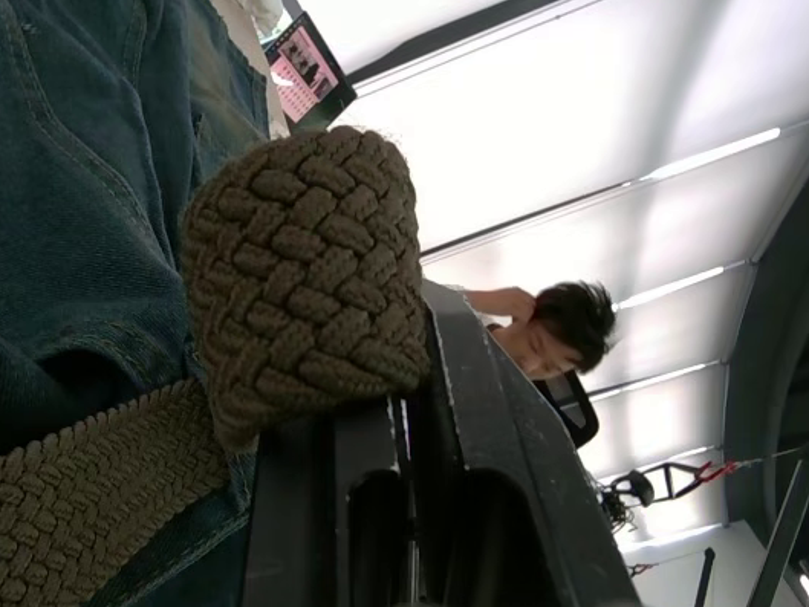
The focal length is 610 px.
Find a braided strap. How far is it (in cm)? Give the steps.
Pixel: (302, 268)
Opposite edges: (280, 141), (333, 405)
Size in the image = √((333 − 280)² + (405 − 141)²) = 269 px
True size ≈ 3.1 cm
Distance from the camera = focal length × true size / size in the image = 610 × 3.1 / 269 = 7.0 cm
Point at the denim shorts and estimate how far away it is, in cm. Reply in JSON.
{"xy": [32, 156], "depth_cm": 21.6}
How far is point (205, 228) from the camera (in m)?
0.07
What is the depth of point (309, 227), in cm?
6.9
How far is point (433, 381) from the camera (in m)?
0.07
